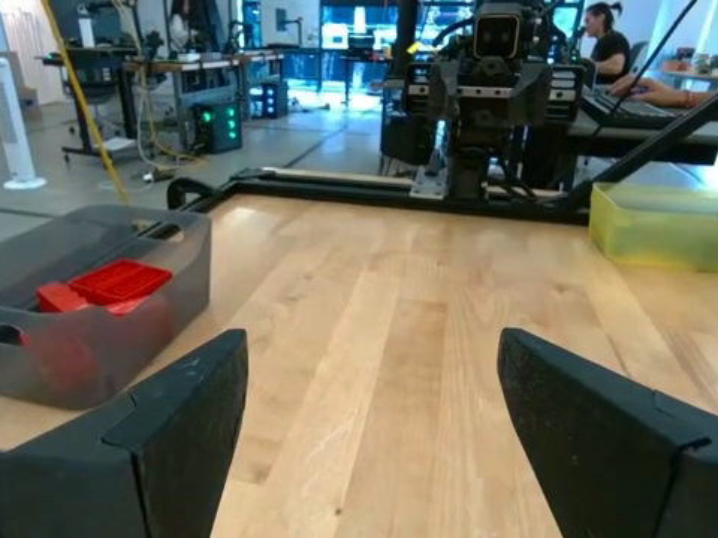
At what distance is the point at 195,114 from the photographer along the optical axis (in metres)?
4.698

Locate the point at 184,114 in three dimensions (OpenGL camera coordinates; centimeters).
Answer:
(-171.7, 152.1, -467.5)

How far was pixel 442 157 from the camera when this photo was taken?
0.872 metres

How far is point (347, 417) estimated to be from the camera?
0.326 m

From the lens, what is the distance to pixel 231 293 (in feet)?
1.563

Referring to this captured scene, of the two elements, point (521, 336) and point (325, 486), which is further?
point (325, 486)

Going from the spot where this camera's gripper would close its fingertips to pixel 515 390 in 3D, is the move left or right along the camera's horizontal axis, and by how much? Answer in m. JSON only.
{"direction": "right", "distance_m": 0.027}

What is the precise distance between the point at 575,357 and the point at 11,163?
4502mm

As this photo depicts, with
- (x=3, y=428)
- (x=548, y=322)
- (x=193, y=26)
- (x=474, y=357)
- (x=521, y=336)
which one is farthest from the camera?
(x=193, y=26)

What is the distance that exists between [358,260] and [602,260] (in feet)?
0.959

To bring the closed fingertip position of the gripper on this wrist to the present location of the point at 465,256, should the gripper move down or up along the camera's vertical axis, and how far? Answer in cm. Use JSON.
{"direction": "up", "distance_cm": 3.5}

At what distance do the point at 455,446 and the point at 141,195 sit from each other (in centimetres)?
370.5

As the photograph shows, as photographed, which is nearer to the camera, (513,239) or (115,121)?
(513,239)

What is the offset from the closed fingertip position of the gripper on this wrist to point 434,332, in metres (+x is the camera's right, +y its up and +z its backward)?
(0.061, -0.036, -0.320)

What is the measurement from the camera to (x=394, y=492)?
0.271m

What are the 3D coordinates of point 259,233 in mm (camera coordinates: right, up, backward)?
(-130, 45, -622)

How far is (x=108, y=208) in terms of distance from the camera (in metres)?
0.450

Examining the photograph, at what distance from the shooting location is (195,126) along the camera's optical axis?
475.7 centimetres

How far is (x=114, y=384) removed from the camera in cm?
32.3

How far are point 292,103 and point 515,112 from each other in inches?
213.39

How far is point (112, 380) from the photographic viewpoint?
320mm

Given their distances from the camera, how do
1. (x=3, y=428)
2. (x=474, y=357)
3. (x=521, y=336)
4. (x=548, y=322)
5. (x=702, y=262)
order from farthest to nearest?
(x=702, y=262) → (x=548, y=322) → (x=474, y=357) → (x=3, y=428) → (x=521, y=336)

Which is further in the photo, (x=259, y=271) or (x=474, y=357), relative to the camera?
(x=259, y=271)

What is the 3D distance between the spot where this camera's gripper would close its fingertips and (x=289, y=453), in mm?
211

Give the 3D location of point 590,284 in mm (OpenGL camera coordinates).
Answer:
(246, -17, -530)

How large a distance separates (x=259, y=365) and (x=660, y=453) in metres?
0.336

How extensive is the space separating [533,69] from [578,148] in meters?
0.697
